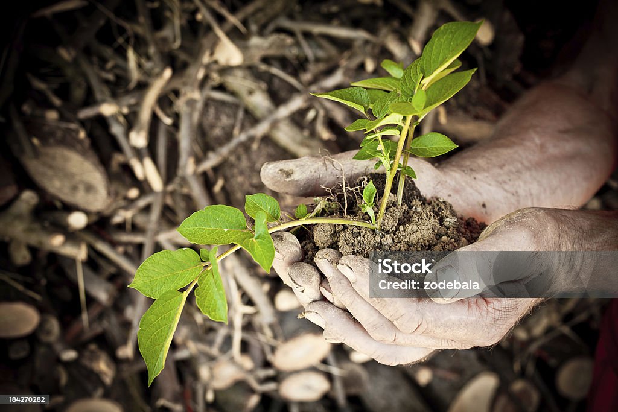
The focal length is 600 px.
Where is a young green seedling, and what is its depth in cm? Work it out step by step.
Location: (265, 212)
Edges: (139, 330), (480, 24)
Size in the image = sqrt((480 - 139)**2 + (330 - 24)**2) = 458 px
Real size ~ 29.0 cm
Depth = focal length * real size / size in the image = 600 * 29.0 / 458 = 38.0 cm
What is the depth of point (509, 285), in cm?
41.9
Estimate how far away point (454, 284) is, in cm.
38.2
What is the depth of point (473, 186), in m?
0.526
